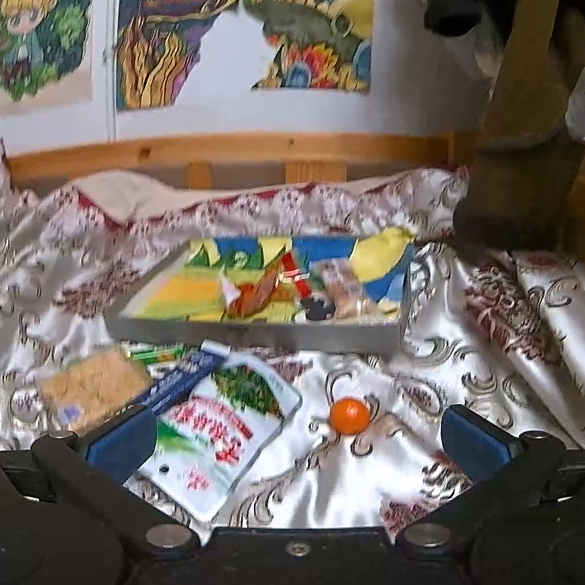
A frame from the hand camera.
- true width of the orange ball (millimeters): 36
